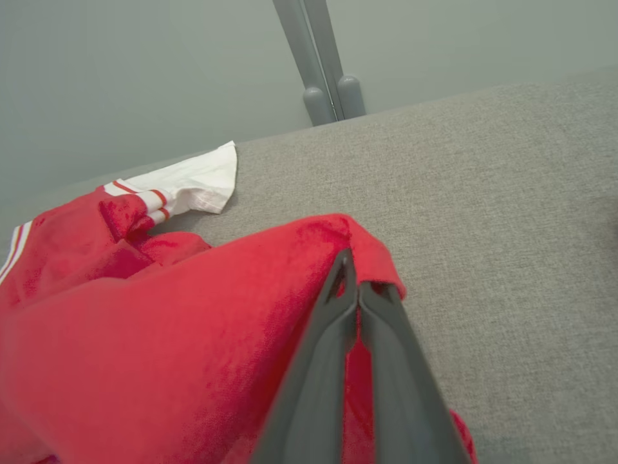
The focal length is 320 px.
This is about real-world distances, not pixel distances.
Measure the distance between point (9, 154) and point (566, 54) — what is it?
941 mm

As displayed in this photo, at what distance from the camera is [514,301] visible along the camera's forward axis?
153 mm

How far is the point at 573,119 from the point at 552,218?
0.332 ft

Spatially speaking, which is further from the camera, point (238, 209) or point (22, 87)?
point (22, 87)

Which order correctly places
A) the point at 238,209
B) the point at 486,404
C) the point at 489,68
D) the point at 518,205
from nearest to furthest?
the point at 486,404 → the point at 518,205 → the point at 238,209 → the point at 489,68

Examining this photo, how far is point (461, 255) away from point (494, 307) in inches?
1.34

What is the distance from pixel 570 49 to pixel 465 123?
0.33 metres

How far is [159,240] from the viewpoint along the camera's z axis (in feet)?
0.78

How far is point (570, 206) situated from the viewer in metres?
0.17

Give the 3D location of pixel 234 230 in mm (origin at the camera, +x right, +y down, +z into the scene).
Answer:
(-54, -1, 240)

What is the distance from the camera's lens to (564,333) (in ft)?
0.46

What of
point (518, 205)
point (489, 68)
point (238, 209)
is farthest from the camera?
point (489, 68)

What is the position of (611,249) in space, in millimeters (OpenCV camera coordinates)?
(165, 10, 152)

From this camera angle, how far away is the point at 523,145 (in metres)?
0.21

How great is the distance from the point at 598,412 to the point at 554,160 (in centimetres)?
15.3

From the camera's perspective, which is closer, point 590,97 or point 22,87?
point 590,97

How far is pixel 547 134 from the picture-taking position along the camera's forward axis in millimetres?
209

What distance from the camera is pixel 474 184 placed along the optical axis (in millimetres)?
202

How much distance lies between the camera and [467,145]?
0.22 m

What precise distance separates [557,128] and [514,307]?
0.15 m

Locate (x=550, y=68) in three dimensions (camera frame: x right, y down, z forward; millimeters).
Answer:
(350, -239, 413)

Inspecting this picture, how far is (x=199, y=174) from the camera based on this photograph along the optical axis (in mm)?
285

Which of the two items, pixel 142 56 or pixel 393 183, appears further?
pixel 142 56
